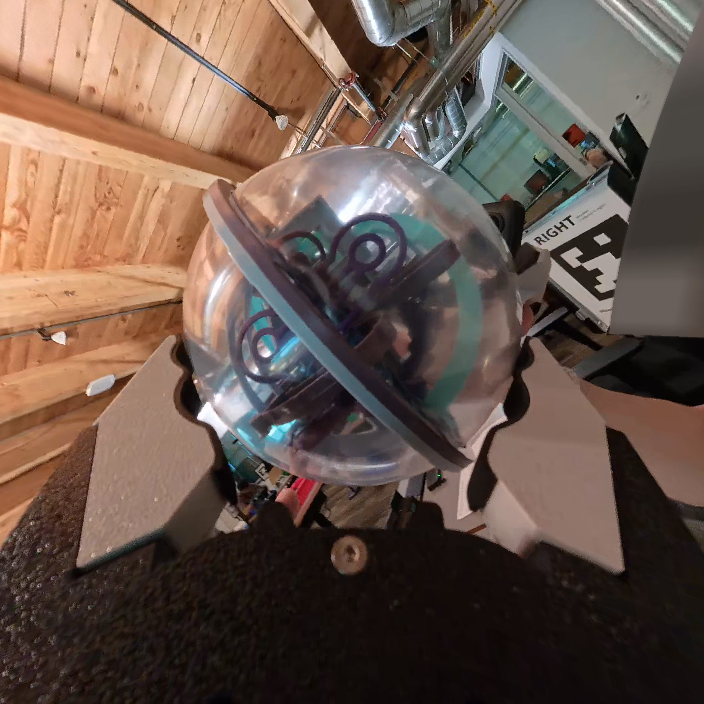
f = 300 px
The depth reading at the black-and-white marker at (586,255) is 0.6 m.
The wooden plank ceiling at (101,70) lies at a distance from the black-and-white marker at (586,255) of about 2.6 m.
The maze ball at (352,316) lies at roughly 0.1 m from the camera.
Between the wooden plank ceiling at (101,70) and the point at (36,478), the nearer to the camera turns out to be the wooden plank ceiling at (101,70).
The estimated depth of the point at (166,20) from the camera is 1.7 m.
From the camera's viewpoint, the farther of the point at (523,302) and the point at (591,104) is the point at (591,104).
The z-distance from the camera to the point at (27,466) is 3.3 m.
